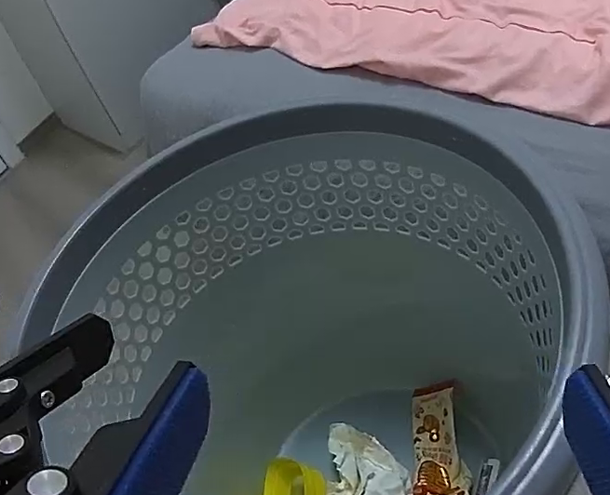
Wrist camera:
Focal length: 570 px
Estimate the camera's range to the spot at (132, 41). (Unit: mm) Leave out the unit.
1556
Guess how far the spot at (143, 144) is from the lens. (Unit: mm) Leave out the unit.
1679
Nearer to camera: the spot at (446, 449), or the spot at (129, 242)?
spot at (129, 242)
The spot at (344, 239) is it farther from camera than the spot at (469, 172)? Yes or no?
yes
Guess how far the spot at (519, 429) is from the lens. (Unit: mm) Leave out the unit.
335
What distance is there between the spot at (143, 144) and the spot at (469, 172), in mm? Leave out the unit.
1550
